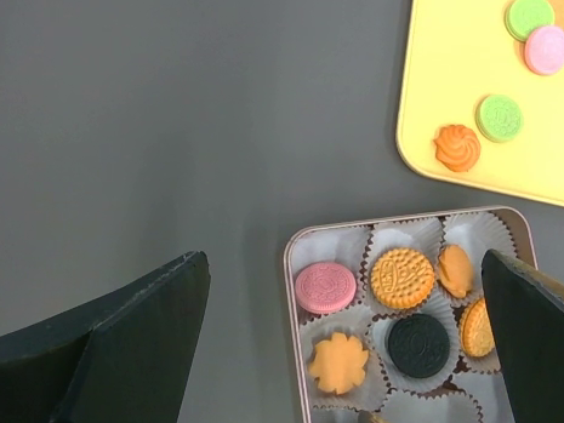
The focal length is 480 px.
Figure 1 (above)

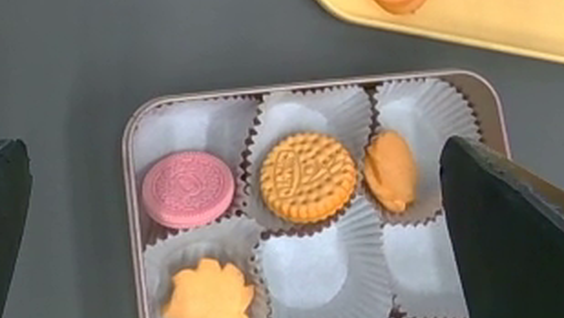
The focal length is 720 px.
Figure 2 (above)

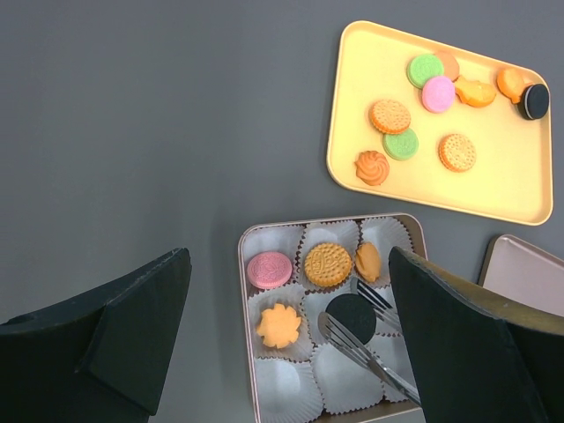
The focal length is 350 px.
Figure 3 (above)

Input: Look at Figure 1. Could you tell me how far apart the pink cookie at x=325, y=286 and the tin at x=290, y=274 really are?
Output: Approximately 2.8 cm
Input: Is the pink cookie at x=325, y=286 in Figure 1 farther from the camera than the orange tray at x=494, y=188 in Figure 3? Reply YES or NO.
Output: NO
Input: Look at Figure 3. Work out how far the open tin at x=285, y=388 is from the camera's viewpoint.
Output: Approximately 33.9 cm
